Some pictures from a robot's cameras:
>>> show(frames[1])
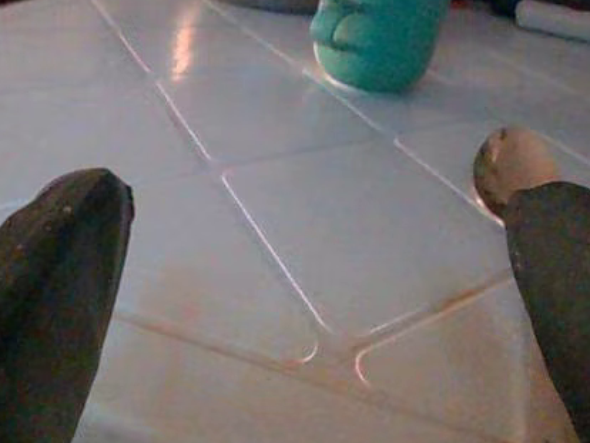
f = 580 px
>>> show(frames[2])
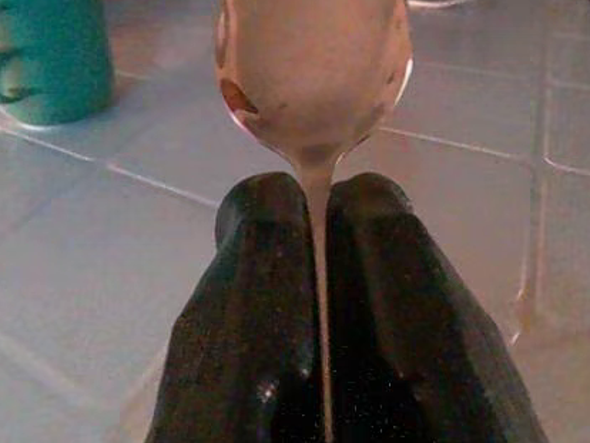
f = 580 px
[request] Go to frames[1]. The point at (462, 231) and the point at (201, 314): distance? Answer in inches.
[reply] 4.5
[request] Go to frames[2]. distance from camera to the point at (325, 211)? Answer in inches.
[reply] 4.3
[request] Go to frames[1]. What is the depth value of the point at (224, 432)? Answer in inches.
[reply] 5.5
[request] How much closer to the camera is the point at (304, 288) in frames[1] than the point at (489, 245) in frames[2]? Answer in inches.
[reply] 1.7
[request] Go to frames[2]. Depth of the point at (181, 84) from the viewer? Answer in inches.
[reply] 14.7
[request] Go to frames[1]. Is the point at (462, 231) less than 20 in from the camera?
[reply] Yes
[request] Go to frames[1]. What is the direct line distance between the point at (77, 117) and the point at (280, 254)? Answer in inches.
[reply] 5.0
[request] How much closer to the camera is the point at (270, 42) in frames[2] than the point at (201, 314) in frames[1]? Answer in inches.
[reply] 2.2
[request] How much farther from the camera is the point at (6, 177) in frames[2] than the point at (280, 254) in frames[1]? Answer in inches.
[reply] 3.4
